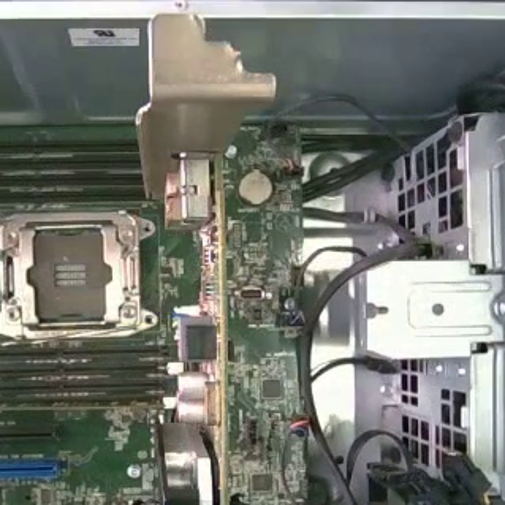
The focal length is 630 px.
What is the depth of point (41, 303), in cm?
37.6
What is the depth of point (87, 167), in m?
0.38
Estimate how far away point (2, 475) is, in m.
0.38
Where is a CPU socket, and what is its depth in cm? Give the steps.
Position in the image: (67, 265)
Opposite edges: (0, 277), (138, 273)
Apparent size = √((138 − 0)² + (277 − 273)²) = 138 px
True size ≈ 8.3 cm
Depth = focal length × true size ÷ apparent size = 630 × 8.3 ÷ 138 = 37.9 cm
